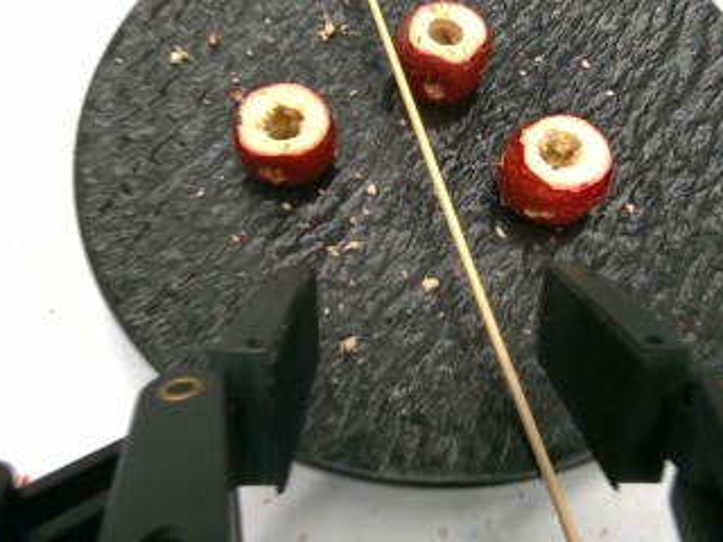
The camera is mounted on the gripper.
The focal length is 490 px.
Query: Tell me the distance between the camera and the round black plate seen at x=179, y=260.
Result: 13.6 cm
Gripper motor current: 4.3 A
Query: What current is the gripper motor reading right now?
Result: 4.3 A
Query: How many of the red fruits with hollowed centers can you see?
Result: Three
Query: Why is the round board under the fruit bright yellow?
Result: It isn't yellow; it's black.
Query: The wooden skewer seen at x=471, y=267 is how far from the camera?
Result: 13.2 cm
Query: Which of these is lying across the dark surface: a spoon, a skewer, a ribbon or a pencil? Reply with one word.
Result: Skewer
